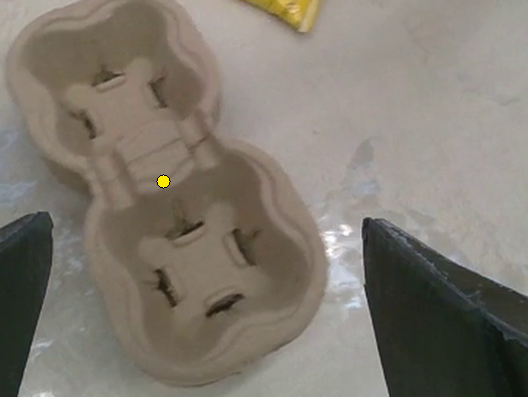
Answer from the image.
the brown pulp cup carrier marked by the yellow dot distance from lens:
280 mm
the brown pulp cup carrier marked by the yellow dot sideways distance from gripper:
Left: 28 mm
